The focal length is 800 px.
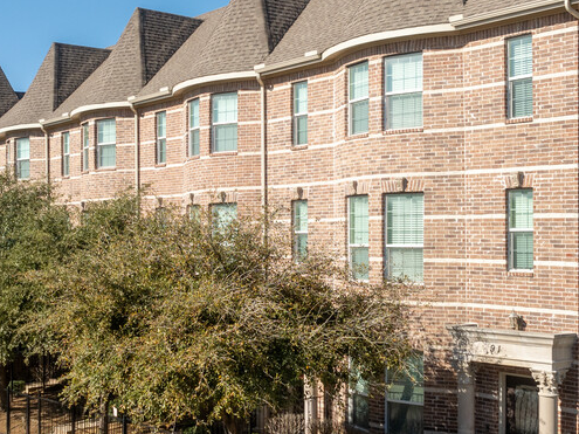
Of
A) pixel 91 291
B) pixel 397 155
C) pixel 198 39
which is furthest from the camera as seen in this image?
pixel 198 39

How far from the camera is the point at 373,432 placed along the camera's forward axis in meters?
17.2

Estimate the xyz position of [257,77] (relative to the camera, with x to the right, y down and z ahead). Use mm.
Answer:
(-869, -3735, 21498)

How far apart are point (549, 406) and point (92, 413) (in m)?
11.9

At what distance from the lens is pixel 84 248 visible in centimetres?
1835

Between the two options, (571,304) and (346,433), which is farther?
(346,433)

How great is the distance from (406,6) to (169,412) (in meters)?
9.81

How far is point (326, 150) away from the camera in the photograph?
19770 mm

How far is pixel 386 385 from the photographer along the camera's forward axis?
15732mm

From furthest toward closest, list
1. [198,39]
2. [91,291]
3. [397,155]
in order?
[198,39] > [397,155] > [91,291]

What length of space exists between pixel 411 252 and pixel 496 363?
3041mm

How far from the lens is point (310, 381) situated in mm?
14639

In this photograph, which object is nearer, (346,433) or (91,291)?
(91,291)

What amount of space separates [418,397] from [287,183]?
6.87m

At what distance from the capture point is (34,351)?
61.6 feet

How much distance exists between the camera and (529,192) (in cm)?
1549

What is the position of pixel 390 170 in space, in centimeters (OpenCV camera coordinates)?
(211, -98, 1702)

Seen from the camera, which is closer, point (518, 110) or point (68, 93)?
point (518, 110)

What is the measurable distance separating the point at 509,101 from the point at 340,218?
4614 millimetres

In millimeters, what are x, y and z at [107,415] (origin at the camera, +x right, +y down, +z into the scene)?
(-4797, 5221, 20511)

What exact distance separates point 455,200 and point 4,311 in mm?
10835

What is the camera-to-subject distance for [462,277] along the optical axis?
16116 mm

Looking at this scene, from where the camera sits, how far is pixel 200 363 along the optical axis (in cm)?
1194
